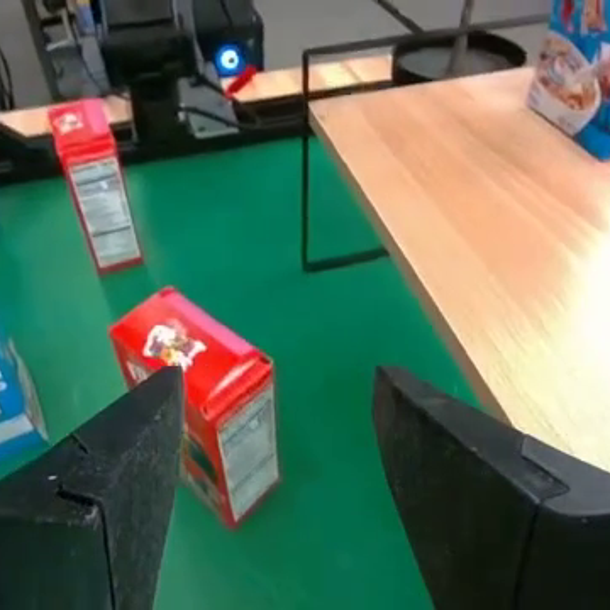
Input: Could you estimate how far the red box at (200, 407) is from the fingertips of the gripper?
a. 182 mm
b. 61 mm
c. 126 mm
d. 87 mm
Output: c
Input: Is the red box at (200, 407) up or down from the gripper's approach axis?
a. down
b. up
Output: a
